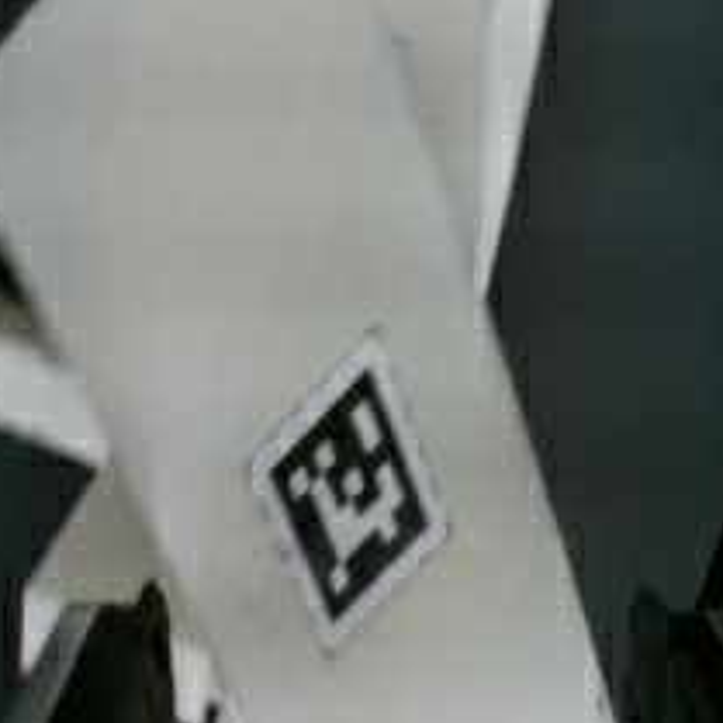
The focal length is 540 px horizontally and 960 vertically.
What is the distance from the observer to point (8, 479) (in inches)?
10.19

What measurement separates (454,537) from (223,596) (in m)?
0.04

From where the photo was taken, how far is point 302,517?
3.60 inches

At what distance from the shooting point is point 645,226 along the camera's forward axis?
25.9 cm

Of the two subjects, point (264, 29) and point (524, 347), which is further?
point (524, 347)

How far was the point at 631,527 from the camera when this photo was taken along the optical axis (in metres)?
0.29

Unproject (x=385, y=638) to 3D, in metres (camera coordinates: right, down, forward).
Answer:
(0.004, 0.027, 0.097)

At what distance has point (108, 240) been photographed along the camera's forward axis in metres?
0.08

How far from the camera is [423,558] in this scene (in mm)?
95

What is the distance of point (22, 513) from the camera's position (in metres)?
0.26

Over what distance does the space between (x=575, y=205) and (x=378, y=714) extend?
0.20 m

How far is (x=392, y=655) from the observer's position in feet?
0.32

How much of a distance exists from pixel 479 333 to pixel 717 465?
0.847 ft

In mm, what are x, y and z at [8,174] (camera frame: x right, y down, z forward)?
(-50, -15, 78)

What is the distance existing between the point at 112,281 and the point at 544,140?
212 millimetres

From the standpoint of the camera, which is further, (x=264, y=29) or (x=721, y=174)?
(x=721, y=174)

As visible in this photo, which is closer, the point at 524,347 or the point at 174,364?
the point at 174,364

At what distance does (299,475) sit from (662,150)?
232 mm

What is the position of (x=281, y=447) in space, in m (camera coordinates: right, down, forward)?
(-0.013, 0.008, 0.089)

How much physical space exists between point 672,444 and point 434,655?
0.764ft

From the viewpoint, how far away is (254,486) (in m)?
0.09
